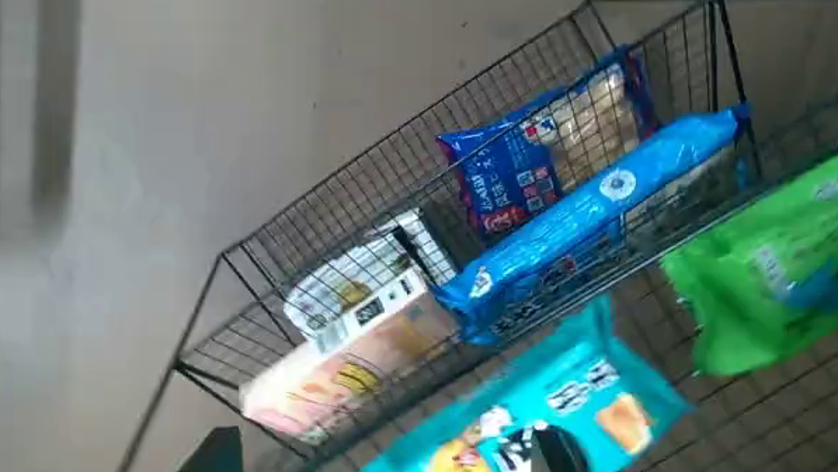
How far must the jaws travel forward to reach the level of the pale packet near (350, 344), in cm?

20.6

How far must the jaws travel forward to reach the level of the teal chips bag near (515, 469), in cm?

2.4

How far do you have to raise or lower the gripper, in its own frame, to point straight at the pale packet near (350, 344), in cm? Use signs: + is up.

-3.4

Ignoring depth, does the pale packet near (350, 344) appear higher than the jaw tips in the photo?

Yes

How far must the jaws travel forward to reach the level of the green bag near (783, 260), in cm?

1.3

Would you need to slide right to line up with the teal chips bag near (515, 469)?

Yes

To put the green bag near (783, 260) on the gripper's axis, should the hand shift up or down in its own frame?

up

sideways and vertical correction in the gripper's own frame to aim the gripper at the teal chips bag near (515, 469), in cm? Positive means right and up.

+4.1, -2.3

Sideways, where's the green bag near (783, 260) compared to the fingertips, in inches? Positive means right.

+4.6

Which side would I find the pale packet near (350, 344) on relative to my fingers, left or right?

left

